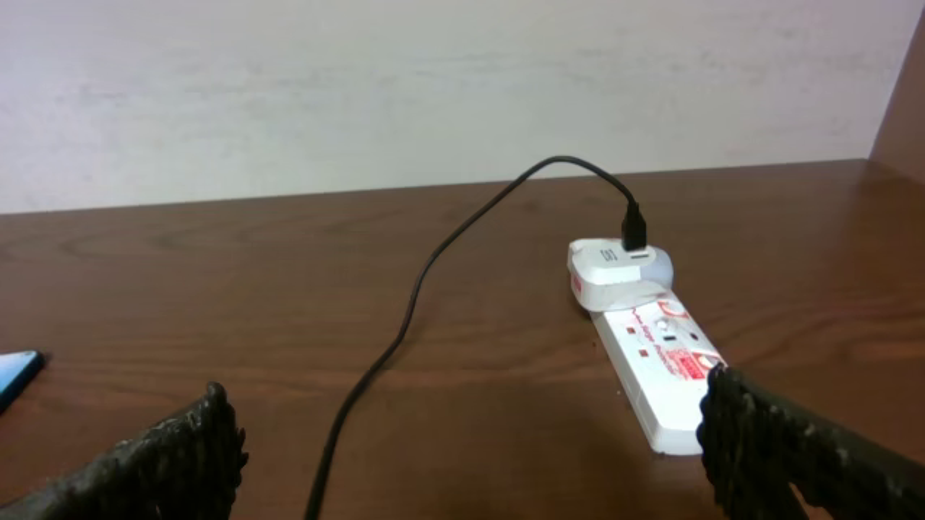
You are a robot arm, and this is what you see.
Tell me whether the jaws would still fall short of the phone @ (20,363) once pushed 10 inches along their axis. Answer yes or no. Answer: No
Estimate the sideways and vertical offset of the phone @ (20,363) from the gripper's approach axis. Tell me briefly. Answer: Go 13.1 inches left and 5.8 inches down.
